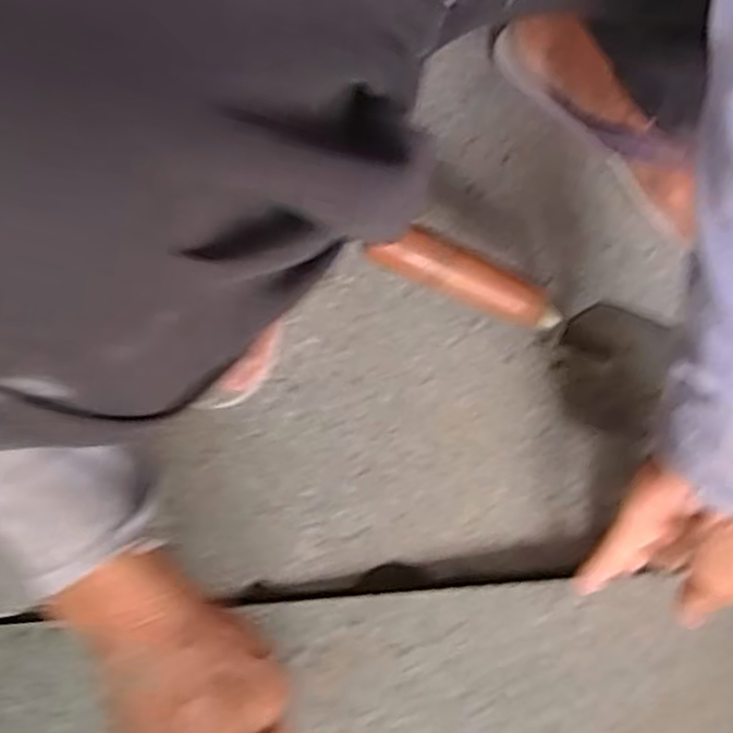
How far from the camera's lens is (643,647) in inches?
16.92

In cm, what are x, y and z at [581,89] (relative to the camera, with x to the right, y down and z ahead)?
(15.2, -18.6, 55.1)

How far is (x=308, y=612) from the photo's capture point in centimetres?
46.2

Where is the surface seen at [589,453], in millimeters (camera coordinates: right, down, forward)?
(148, 59, 499)

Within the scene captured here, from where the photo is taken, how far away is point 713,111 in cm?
32.1

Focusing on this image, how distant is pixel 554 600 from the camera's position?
1.467 feet

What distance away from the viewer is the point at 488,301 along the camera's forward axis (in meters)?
0.464

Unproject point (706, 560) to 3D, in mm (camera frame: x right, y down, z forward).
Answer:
(166, 95, 362)

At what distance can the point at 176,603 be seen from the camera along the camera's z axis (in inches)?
12.94

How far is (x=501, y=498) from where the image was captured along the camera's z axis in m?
0.493

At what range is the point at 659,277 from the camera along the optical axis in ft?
1.781

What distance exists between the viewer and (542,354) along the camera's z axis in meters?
0.522

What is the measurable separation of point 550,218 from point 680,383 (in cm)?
22.0
